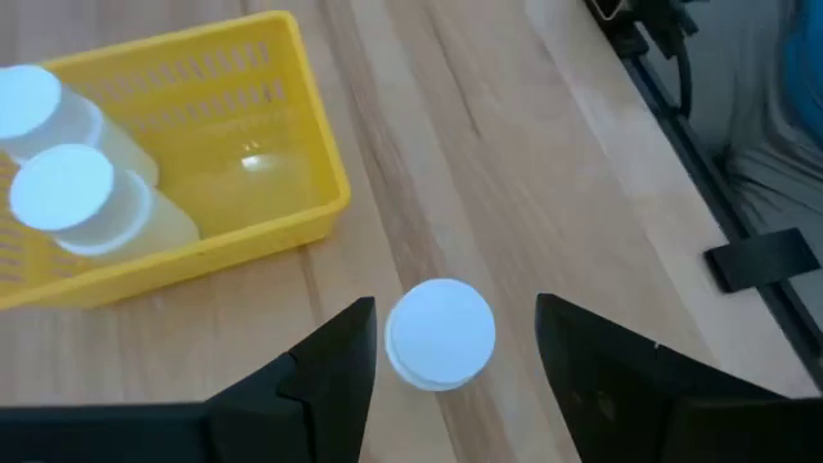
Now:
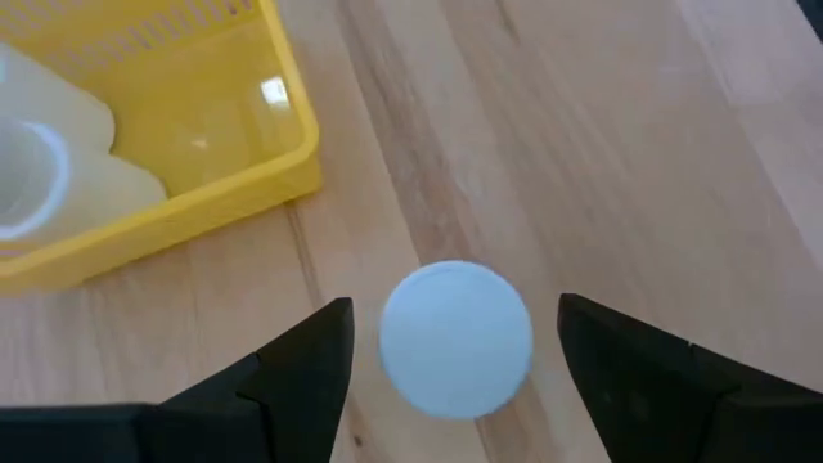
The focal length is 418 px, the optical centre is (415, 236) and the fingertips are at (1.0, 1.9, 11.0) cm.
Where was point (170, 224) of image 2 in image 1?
[207, 256]
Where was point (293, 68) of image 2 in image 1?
[331, 140]
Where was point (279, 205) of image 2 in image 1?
[294, 247]
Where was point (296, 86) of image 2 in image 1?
[332, 155]
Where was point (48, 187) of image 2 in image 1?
[133, 217]
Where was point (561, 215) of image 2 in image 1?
[511, 266]
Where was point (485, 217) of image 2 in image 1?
[455, 265]
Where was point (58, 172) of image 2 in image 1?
[142, 207]
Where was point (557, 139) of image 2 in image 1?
[509, 211]
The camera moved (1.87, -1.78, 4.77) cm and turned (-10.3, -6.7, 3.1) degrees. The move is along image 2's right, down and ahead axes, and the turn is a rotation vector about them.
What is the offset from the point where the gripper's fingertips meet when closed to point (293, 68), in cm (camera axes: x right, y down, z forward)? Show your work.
Same point in image 1: (331, 140)
Lens distortion: small
Without the rotation = (331, 140) rotated by (10.3, 6.7, -3.1) degrees = (370, 63)
Disparity in x = 370 - 293 = 77 px
Pixels from centre = 370 - 415 = -45 px
Depth = (focal length · move right - pixels from centre · move ahead) / disparity = (418 · 1.87 - (-45) · 4.77) / 77 = (781.66 - (-214.65)) / 77 = 996.31 / 77 = 12.9 cm
Right of the camera = (x - centre x) · depth / focal length = (293 - 415) · 12.9 / 418 = -3.8 cm
Down from the camera = (y - centre y) · depth / focal length = (68 - 236) · 12.9 / 418 = -5.2 cm
Offset = (right, down, depth) - fingertips = (-3.8, -5.2, 12.9) - (1.0, 1.9, 11.0) = (-4.8, -7.1, 1.9) cm
Between the fingers? no
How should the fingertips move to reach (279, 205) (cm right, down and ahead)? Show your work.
Same point in image 1: (294, 247)
Lens distortion: small
Without the rotation = (294, 247) rotated by (10.3, 6.7, -3.1) degrees = (343, 177)
Disparity in x = 343 - 279 = 64 px
Pixels from centre = 343 - 415 = -72 px
Depth = (focal length · move right - pixels from centre · move ahead) / disparity = (418 · 1.87 - (-72) · 4.77) / 64 = (781.66 - (-343.44)) / 64 = 1125.1 / 64 = 17.6 cm
Right of the camera = (x - centre x) · depth / focal length = (279 - 415) · 17.6 / 418 = -5.7 cm
Down from the camera = (y - centre y) · depth / focal length = (205 - 236) · 17.6 / 418 = -1.3 cm
Offset = (right, down, depth) - fingertips = (-5.7, -1.3, 17.6) - (1.0, 1.9, 11.0) = (-6.7, -3.2, 6.6) cm
Between the fingers? no
